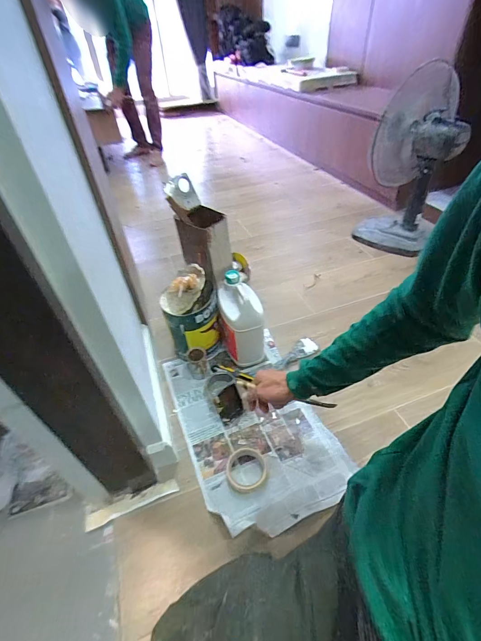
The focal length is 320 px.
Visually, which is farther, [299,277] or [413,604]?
[299,277]

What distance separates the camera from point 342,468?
72.5cm

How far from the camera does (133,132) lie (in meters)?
2.32

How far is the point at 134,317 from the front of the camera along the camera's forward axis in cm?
96.4

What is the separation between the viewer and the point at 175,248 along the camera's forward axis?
4.960ft

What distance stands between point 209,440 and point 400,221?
4.159 feet

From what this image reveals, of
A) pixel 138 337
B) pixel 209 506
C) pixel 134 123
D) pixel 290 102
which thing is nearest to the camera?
pixel 209 506

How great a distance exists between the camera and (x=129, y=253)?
4.337ft

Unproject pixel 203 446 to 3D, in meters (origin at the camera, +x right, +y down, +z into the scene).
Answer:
(-0.091, 0.311, 0.785)

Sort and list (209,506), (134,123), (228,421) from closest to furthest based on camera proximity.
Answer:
(209,506) < (228,421) < (134,123)

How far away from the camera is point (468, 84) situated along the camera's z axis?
1.11 meters

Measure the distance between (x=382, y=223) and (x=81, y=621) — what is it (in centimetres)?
163.7

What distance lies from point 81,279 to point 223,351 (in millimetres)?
646

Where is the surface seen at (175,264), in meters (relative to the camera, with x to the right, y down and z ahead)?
(-0.289, -0.251, 1.418)

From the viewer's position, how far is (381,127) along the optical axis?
118.5 cm

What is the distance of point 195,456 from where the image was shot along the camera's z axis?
2.514 feet

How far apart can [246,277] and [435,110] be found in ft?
3.07

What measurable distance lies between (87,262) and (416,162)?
1278 millimetres

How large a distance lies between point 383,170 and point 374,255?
0.33 meters

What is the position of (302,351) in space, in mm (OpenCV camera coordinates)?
(190, 94, 979)

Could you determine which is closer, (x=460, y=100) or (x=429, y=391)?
(x=429, y=391)

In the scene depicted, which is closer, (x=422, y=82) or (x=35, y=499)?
(x=35, y=499)

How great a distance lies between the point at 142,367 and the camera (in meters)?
0.89
